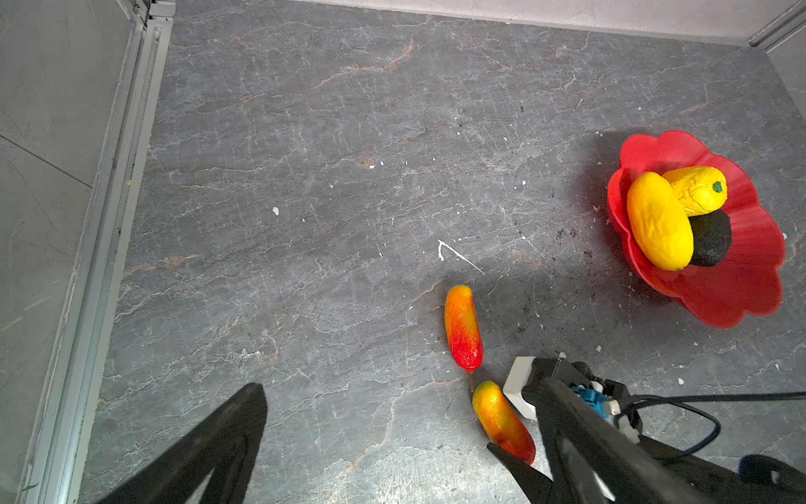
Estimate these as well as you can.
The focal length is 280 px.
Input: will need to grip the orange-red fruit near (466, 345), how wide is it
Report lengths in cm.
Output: 3.4 centimetres.
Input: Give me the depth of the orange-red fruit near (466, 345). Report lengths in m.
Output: 0.295 metres.
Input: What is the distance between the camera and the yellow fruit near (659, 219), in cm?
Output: 35.8 centimetres.
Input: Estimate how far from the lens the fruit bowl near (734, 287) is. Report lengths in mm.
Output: 364 millimetres.
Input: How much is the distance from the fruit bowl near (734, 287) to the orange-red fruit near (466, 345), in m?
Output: 0.373 metres.
